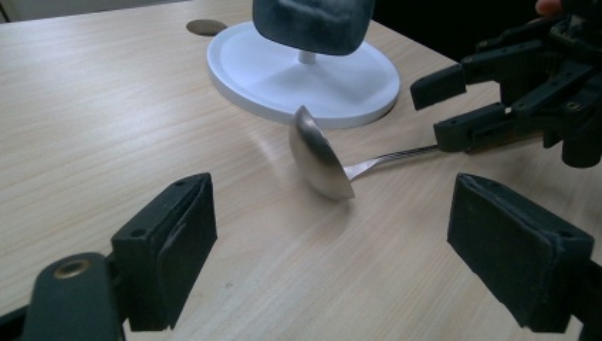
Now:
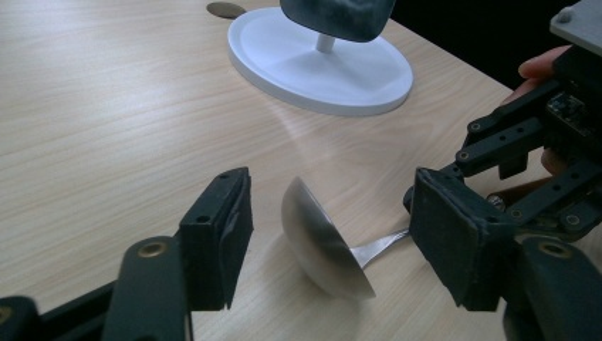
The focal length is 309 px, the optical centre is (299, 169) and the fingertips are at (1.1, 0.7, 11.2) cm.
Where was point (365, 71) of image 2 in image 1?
[351, 80]
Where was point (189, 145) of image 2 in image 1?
[168, 173]
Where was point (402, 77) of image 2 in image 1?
[389, 83]
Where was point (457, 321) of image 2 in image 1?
out of view
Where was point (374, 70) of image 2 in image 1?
[360, 78]
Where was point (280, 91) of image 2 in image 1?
[261, 109]
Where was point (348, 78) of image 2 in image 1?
[333, 89]
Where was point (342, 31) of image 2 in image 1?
[321, 46]
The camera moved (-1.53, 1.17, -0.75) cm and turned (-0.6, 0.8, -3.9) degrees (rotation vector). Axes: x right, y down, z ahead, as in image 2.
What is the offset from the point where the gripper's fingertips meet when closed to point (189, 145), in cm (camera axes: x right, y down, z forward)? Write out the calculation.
In image 1: (168, 173)
Lens distortion: small
With the camera's turn undone = (168, 173) rotated by (0.6, -0.8, 3.9) degrees = (163, 161)
Parallax in x = 163 - 189 = -26 px
Pixels from centre = 163 - 299 = -136 px
Depth = (focal length · move right - pixels from centre · move ahead) / parallax = (309 · (-1.53) - (-136) · (-0.75)) / (-26) = (-472.77 - 102) / (-26) = -574.77 / (-26) = 22.1 cm
Right of the camera = (x - centre x) · depth / focal length = (189 - 299) · 22.1 / 309 = -7.9 cm
Down from the camera = (y - centre y) · depth / focal length = (145 - 169) · 22.1 / 309 = -1.7 cm
Offset = (right, down, depth) - fingertips = (-7.9, -1.7, 22.1) - (1.1, 0.7, 11.2) = (-9.0, -2.4, 10.9) cm
Between the fingers? no
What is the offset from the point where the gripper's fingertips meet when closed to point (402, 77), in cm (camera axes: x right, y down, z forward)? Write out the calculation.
In image 1: (389, 83)
Lens distortion: small
With the camera's turn undone = (389, 83) rotated by (0.6, -0.8, 3.9) degrees = (390, 86)
Parallax in x = 390 - 402 = -12 px
Pixels from centre = 390 - 299 = 91 px
Depth = (focal length · move right - pixels from centre · move ahead) / parallax = (309 · (-1.53) - 91 · (-0.75)) / (-12) = (-472.77 - (-68.25)) / (-12) = -404.52 / (-12) = 33.7 cm
Right of the camera = (x - centre x) · depth / focal length = (402 - 299) · 33.7 / 309 = 11.2 cm
Down from the camera = (y - centre y) · depth / focal length = (77 - 169) · 33.7 / 309 = -10.0 cm
Offset = (right, down, depth) - fingertips = (11.2, -10.0, 33.7) - (1.1, 0.7, 11.2) = (10.1, -10.7, 22.5) cm
Between the fingers? no
